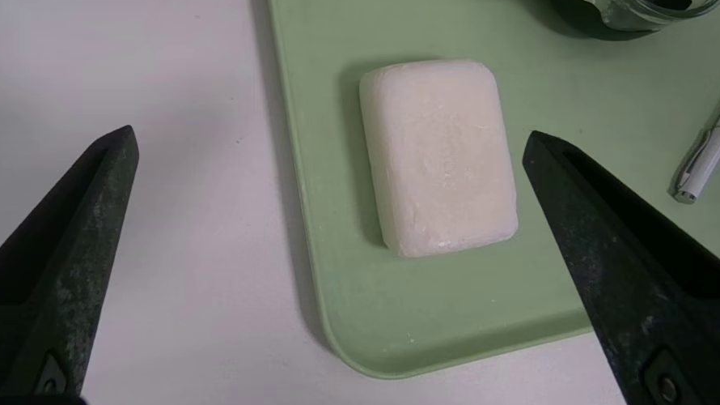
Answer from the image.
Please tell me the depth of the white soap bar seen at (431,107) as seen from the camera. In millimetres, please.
Looks like 231 mm.
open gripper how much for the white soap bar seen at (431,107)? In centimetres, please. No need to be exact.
Around 6 cm across.
